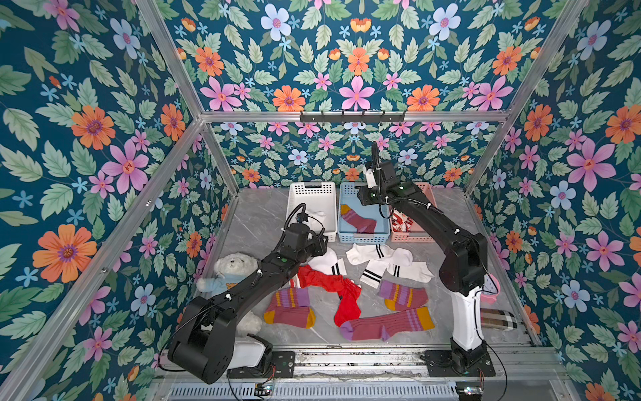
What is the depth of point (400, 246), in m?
1.01
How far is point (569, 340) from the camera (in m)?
0.73
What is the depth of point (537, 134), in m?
0.84
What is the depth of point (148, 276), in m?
0.73
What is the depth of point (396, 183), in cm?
72.3
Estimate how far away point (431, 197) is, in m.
1.09
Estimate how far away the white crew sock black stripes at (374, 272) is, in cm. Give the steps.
Actual size ≈ 11.1 cm
Endpoints: (367, 285), (380, 259)
Size in the image = √((380 - 367)² + (285 - 259)²) = 29 px
Focal length ≈ 240 px
Depth = focal length · actual size / size in the image = 240 · 11.1 / 29 = 91.9 cm
